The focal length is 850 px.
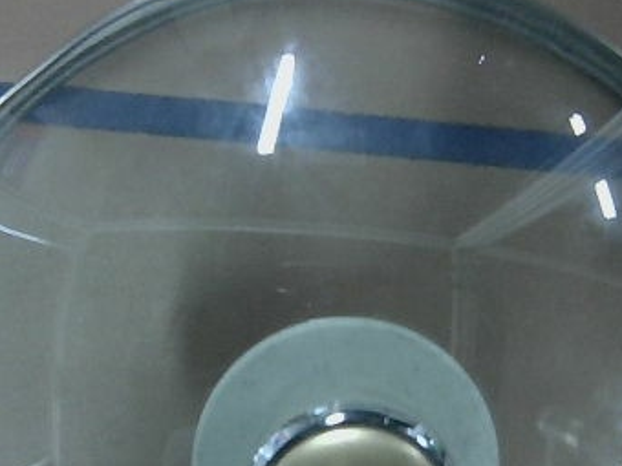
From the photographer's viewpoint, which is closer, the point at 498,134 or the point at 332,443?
the point at 332,443

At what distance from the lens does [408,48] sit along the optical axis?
23.1 cm

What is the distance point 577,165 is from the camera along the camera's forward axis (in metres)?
0.232

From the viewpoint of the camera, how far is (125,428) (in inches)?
9.34

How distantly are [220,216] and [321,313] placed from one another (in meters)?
0.039

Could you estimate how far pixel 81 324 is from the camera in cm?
23.5

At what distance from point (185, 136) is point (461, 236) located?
8.1 centimetres

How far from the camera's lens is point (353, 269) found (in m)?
0.234

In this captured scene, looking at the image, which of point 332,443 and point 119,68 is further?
point 119,68

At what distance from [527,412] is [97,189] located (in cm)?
13.5

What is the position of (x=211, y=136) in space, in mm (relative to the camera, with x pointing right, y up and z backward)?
(-27, 27, -233)

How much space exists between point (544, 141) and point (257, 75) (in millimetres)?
80

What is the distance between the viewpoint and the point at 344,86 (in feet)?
0.761

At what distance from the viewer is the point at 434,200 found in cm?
23.3

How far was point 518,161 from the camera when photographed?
0.233 meters

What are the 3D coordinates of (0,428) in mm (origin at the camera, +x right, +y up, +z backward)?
(-86, -55, -233)

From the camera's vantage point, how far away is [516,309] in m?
0.235

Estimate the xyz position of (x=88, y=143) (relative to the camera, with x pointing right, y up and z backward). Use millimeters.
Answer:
(-61, 25, -232)

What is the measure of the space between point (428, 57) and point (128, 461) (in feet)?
0.460

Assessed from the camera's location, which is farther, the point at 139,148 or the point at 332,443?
the point at 139,148

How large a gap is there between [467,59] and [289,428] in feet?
0.385
